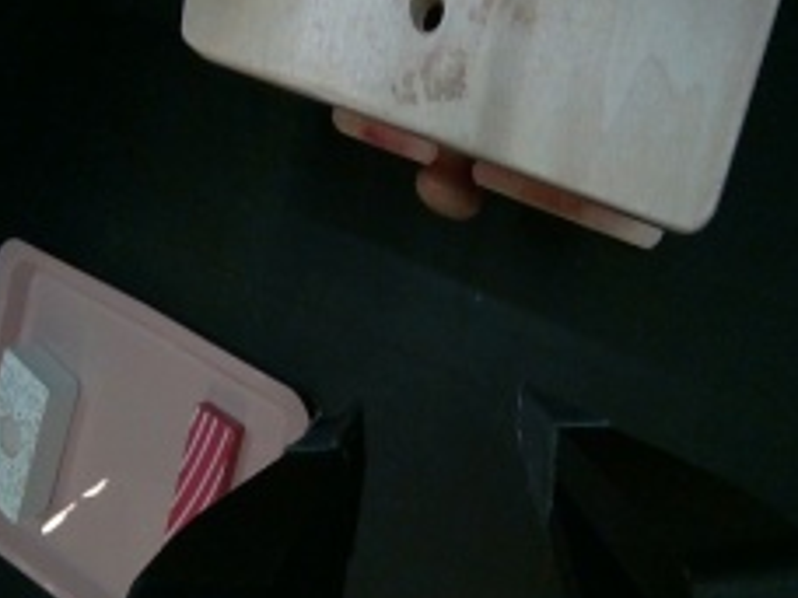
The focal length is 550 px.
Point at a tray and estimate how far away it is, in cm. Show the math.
Location: (145, 375)
Edge pixels: (21, 570), (163, 321)
Size in the image = sqrt((163 - 21)^2 + (570 - 321)^2) = 287 px
Actual size: about 16.9 cm
Distance = focal length * actual size / size in the image = 550 * 16.9 / 287 = 32.4 cm
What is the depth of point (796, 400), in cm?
21.0
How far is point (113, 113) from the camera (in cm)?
30.1
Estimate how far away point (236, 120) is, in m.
0.276
